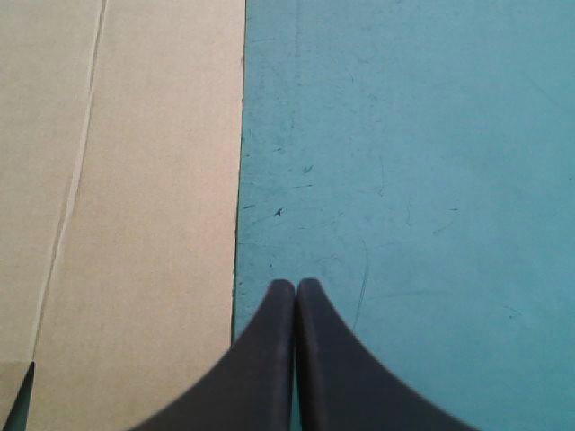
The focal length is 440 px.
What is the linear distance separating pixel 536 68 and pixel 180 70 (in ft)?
0.78

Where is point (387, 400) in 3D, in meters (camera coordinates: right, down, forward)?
(0.015, 0.031, 0.067)

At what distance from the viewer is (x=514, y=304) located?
0.788 ft

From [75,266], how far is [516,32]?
12.57 inches

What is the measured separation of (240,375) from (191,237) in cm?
18.8

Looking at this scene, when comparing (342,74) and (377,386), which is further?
(342,74)

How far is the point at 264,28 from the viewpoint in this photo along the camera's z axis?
0.31 meters

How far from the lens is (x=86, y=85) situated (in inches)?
11.73

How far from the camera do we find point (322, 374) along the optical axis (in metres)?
0.07

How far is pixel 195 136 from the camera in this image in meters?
0.28

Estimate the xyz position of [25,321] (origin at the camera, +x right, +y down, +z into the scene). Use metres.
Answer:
(-0.140, 0.068, 0.240)

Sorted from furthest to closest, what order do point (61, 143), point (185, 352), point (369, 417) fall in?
1. point (61, 143)
2. point (185, 352)
3. point (369, 417)

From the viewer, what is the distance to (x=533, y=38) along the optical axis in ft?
1.00

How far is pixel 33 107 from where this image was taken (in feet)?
0.96

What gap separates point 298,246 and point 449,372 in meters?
0.10

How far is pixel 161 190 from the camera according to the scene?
268 millimetres

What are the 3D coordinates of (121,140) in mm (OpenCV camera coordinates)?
(-104, -34, 281)

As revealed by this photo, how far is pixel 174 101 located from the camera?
292 mm

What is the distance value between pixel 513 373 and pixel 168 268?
18.9cm

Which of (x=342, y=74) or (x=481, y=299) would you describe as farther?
(x=342, y=74)

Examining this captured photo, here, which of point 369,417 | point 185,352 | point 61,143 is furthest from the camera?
point 61,143

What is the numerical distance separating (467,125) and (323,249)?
123 millimetres
